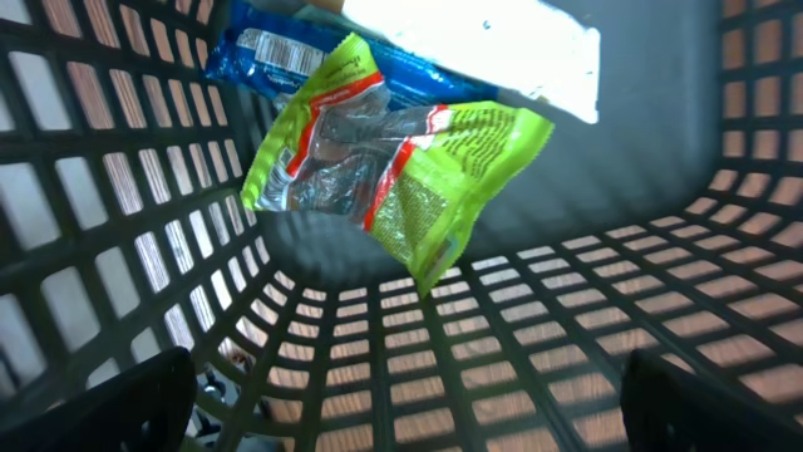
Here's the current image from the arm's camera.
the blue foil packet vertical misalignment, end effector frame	up: 6.1 cm
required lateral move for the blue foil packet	left
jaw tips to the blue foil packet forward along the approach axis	18.6 cm
